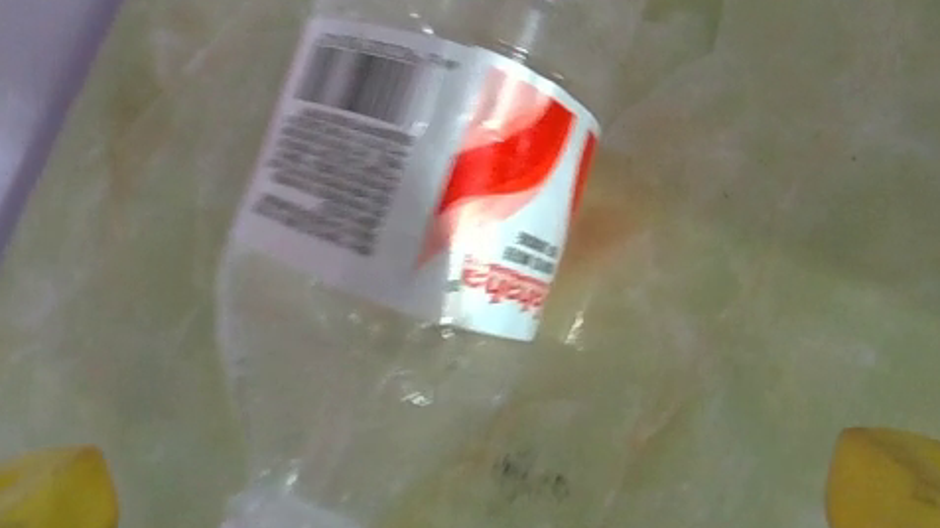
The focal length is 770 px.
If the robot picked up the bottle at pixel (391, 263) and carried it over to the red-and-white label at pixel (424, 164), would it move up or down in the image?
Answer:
Up.
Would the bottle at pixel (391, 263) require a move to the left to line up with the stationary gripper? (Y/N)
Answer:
N.
